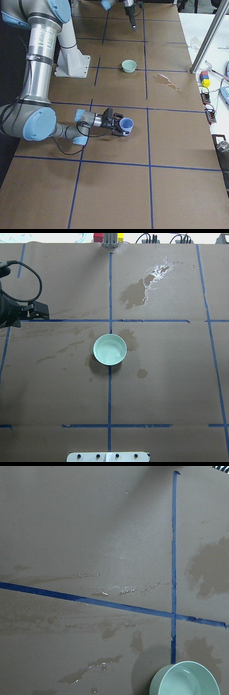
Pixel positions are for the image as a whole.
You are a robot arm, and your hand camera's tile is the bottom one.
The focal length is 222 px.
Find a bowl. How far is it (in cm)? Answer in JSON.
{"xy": [185, 681], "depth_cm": 39.6}
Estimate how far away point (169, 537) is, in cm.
46.8
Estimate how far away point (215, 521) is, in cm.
52.0
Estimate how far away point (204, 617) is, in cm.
44.7
